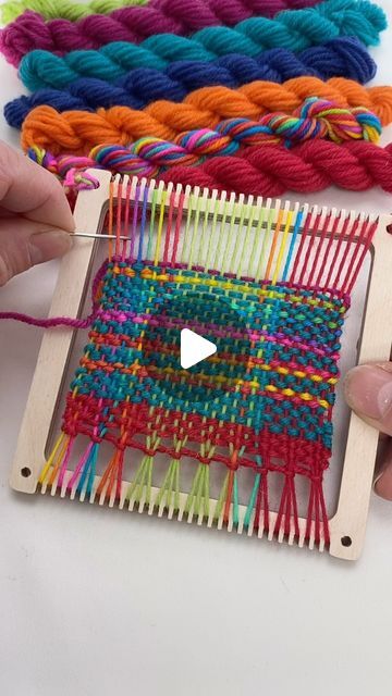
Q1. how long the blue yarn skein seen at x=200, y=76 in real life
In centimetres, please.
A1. About 13.3 centimetres.

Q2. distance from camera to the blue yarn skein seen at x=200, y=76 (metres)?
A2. About 0.375 metres.

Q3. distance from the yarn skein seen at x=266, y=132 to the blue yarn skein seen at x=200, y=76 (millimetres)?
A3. About 33 millimetres.

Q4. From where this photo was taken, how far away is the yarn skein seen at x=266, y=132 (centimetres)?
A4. About 36.5 centimetres.

